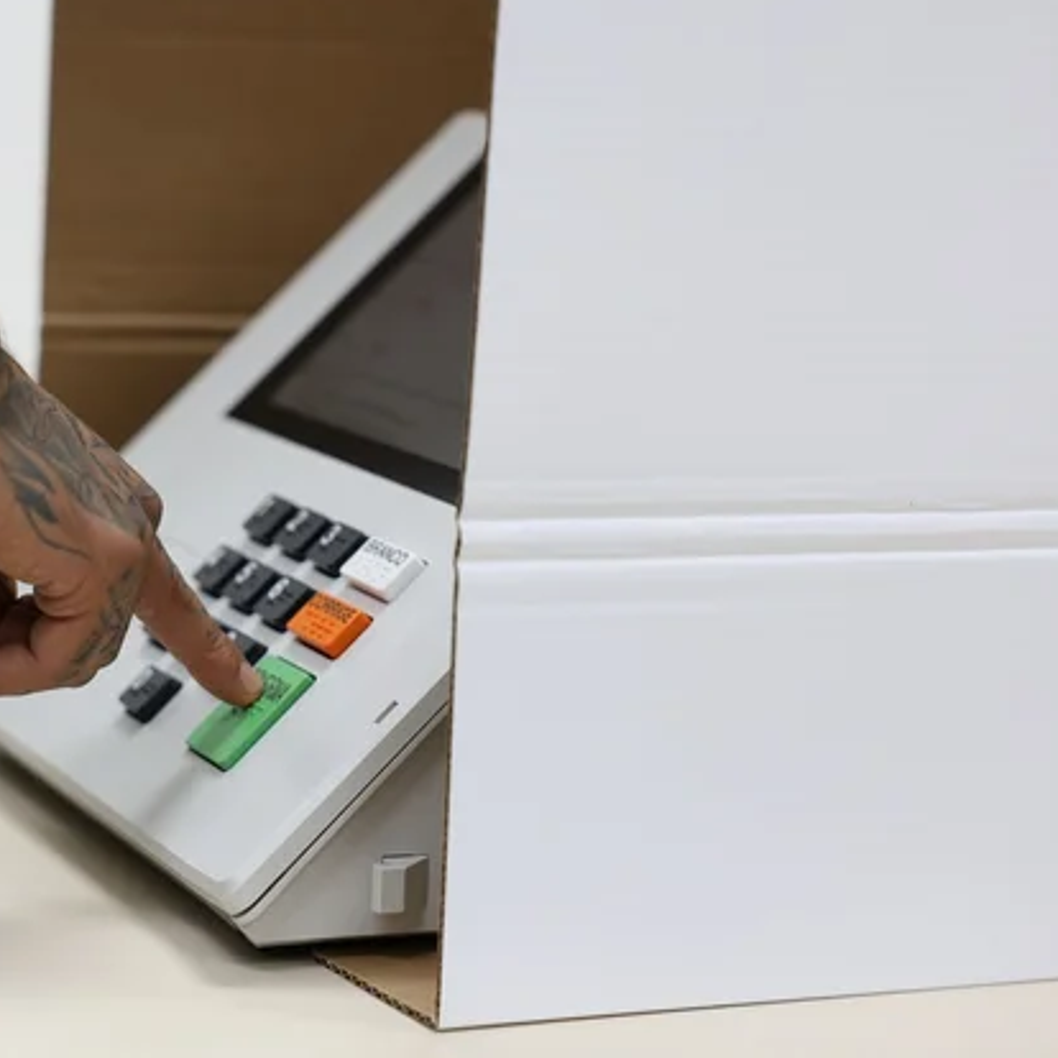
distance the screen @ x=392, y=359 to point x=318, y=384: 3.0 centimeters
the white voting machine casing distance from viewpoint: 106.9 centimeters
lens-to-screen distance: 121.0 centimeters
